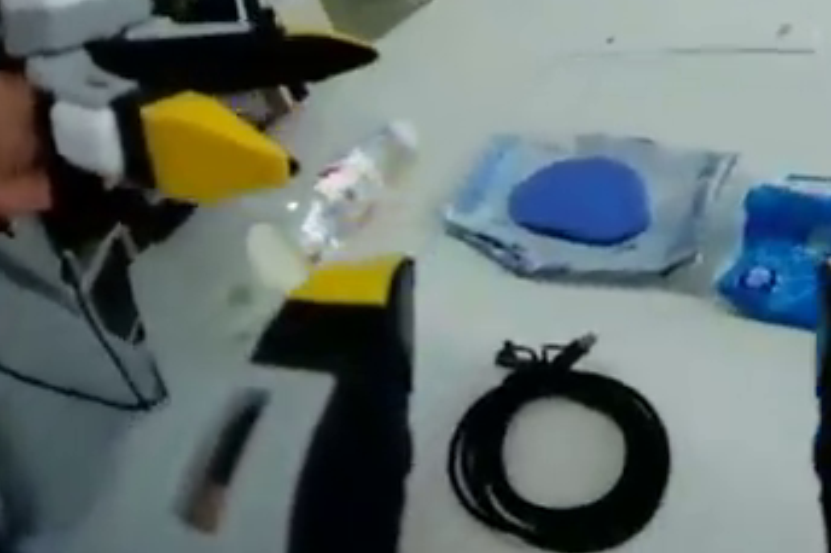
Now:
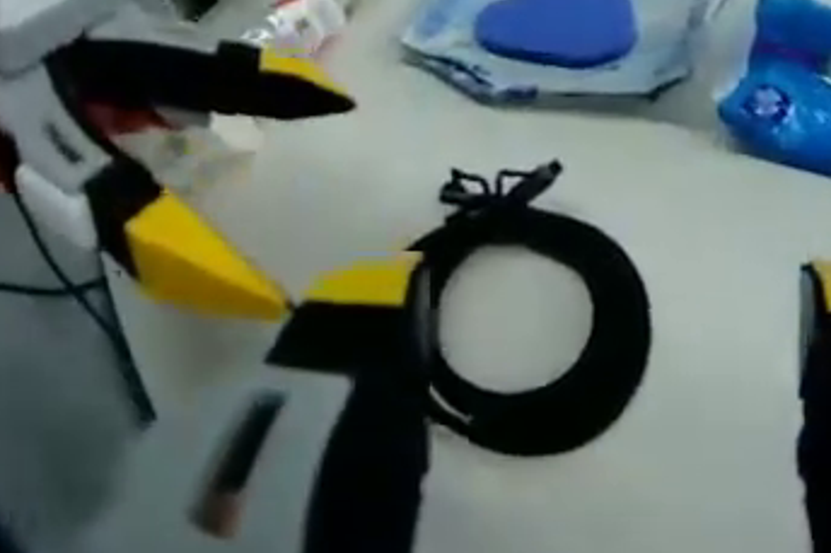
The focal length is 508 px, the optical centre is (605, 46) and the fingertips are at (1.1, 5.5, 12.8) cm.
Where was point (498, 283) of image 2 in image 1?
[548, 428]
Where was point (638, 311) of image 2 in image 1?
[661, 446]
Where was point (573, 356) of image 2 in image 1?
[610, 480]
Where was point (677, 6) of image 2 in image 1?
[683, 185]
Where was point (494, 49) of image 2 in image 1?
[526, 226]
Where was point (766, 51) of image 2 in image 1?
[758, 230]
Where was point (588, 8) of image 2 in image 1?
[605, 188]
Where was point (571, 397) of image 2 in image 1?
[609, 511]
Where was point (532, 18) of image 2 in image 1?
[558, 197]
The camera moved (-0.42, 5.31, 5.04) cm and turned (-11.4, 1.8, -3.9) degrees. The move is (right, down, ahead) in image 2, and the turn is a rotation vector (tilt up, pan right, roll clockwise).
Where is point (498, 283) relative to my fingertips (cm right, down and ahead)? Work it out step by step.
In image 1: (548, 428)
Lens distortion: too large to triangulate
Depth by eye ≈ 19.4 cm
Right of the camera ≈ -4.5 cm
Down from the camera ≈ 10.0 cm
From the fingertips = (right, down, depth) - fingertips = (-4.5, 10.0, 19.4) - (1.1, 5.5, 12.8) = (-5.6, 4.5, 6.6) cm
Between the fingers? no
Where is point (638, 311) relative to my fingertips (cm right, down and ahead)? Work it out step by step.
In image 1: (661, 446)
Lens distortion: too large to triangulate
Depth by eye ≈ 16.6 cm
Right of the camera ≈ 1.2 cm
Down from the camera ≈ 9.6 cm
From the fingertips = (right, down, depth) - fingertips = (1.2, 9.6, 16.6) - (1.1, 5.5, 12.8) = (0.1, 4.1, 3.8) cm
Between the fingers? no
